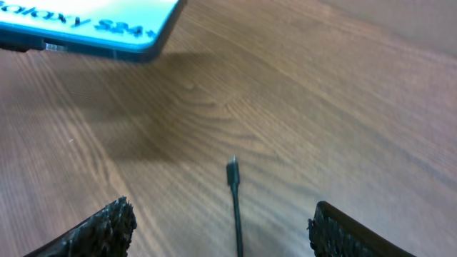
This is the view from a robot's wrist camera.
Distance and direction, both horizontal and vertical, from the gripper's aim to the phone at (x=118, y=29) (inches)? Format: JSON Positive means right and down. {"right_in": -1.8, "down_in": -2.7}
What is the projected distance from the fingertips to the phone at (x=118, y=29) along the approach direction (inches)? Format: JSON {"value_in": 1.3}
